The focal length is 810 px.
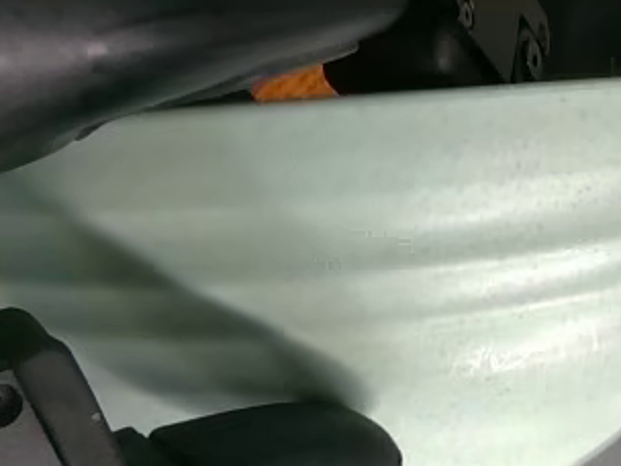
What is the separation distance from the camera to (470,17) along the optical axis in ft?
0.34

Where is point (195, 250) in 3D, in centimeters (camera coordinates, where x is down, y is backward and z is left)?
(0.2, -9.2, 1.3)

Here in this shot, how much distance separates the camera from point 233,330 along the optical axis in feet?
0.33

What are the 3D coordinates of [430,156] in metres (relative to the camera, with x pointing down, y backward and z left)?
(-0.008, -0.085, -0.013)

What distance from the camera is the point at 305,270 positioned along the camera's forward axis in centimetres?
9.3

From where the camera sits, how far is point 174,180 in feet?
0.29

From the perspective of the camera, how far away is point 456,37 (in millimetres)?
102

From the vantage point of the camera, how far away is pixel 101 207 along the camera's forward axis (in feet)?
0.29

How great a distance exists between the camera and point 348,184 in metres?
0.09

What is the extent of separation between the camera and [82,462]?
0.08 m

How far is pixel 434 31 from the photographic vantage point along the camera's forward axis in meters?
0.10

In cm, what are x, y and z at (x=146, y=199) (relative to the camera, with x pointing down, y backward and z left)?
(-0.4, -8.9, 1.7)
